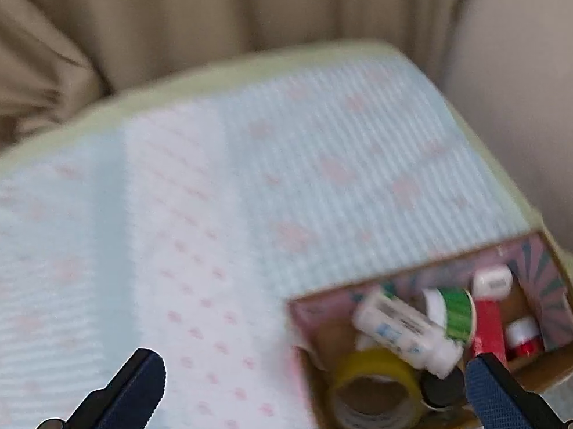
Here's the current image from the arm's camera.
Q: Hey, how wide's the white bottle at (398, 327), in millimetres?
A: 45 mm
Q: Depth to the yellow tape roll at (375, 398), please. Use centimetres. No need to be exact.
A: 37 cm
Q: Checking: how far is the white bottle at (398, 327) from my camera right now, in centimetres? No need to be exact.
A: 32 cm
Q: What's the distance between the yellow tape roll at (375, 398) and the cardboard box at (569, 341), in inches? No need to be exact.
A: 10 in
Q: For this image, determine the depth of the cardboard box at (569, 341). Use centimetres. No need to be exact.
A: 34 cm
